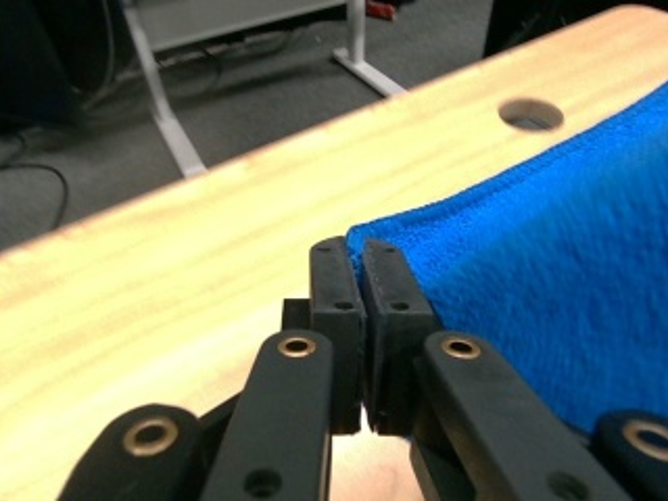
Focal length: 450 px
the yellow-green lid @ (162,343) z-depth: not in view
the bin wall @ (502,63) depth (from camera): not visible
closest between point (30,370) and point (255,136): point (30,370)
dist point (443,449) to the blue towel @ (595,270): 0.06 m
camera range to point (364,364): 0.09 m
